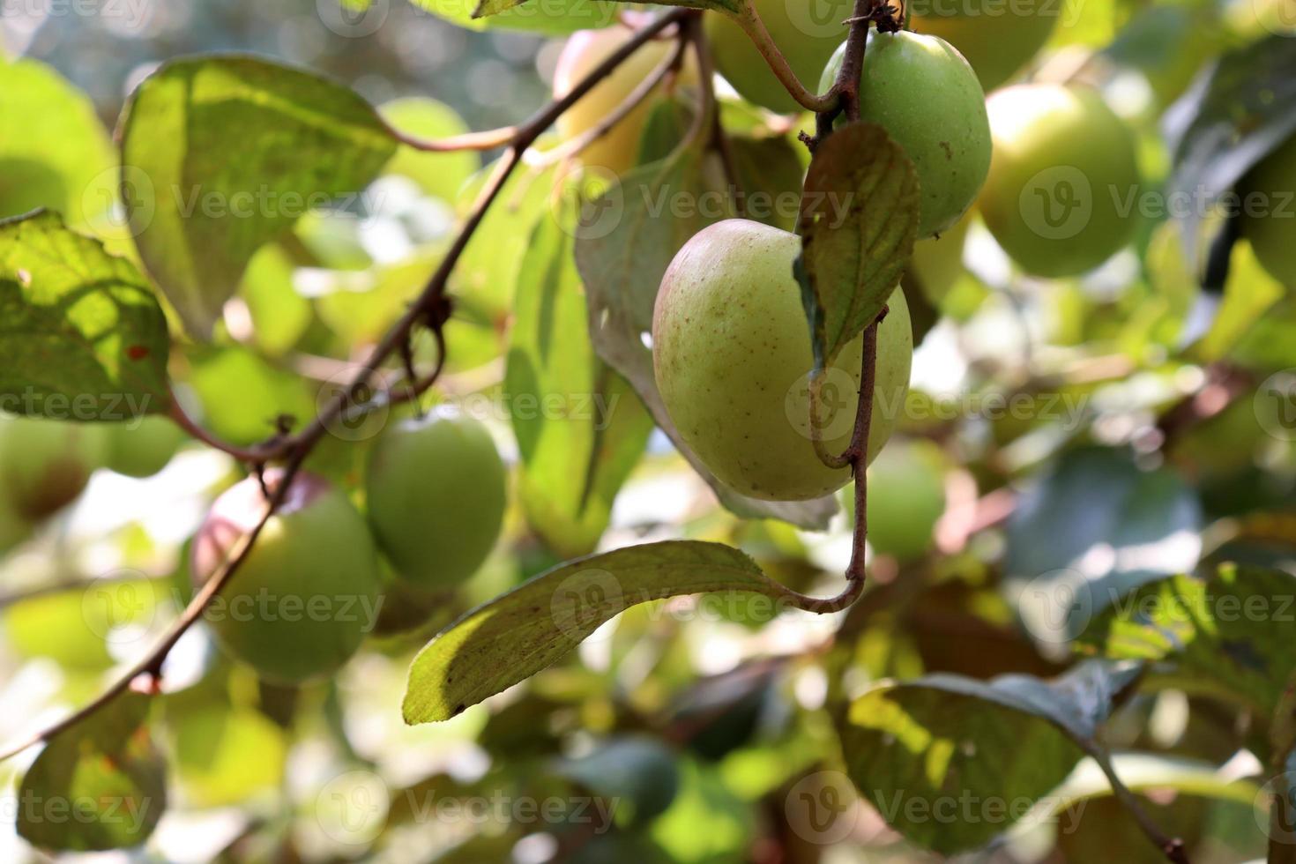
Query: What's the grasp width for the jujube fruit seen at (761, 364)? In centimetres, please.
Result: 3.5 centimetres
Query: Work out how far the green leaf seen at (562, 618) is from the camera's viewpoint. In centimetres, please.
Result: 24.3 centimetres
